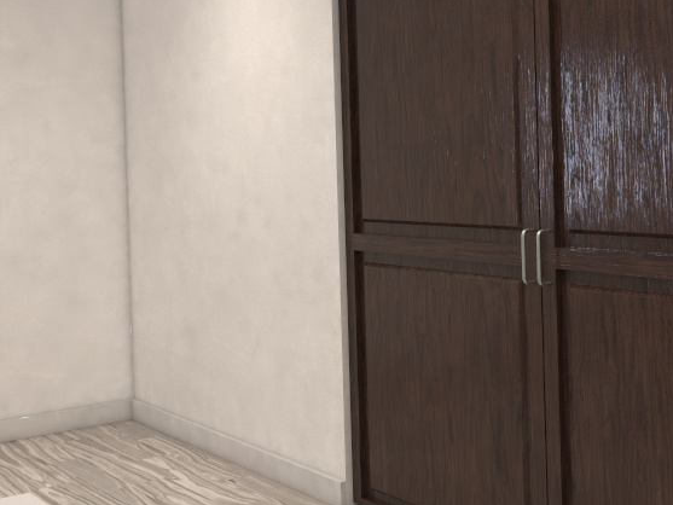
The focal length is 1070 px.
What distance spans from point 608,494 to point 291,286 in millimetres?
1892

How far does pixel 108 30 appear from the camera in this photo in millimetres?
6327

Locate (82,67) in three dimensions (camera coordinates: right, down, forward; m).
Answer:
(-1.50, -1.10, 6.25)

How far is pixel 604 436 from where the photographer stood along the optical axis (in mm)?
3674

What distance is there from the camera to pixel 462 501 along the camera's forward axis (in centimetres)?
428

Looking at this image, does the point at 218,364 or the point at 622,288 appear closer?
the point at 622,288

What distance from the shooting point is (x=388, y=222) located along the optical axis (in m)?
4.54

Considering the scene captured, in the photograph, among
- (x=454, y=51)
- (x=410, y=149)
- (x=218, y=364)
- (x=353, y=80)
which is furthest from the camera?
(x=218, y=364)

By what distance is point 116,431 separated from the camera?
6262 millimetres

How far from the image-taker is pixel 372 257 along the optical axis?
15.3 feet

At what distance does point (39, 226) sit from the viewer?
616 centimetres

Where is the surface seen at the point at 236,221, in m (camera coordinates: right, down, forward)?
(-0.51, -0.16, 5.44)

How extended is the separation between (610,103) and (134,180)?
3.55m

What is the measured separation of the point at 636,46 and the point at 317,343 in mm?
2130

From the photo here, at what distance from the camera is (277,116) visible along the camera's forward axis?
506 cm

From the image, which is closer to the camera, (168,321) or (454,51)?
(454,51)

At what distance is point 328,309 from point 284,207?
56 centimetres

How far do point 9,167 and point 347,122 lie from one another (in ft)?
7.69

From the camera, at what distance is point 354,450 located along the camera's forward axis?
190 inches

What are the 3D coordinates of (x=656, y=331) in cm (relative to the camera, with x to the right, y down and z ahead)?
(102, 25, 346)

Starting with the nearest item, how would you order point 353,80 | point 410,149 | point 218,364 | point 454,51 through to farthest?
point 454,51 < point 410,149 < point 353,80 < point 218,364

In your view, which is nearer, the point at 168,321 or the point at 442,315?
the point at 442,315

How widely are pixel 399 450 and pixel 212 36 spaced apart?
7.68 feet
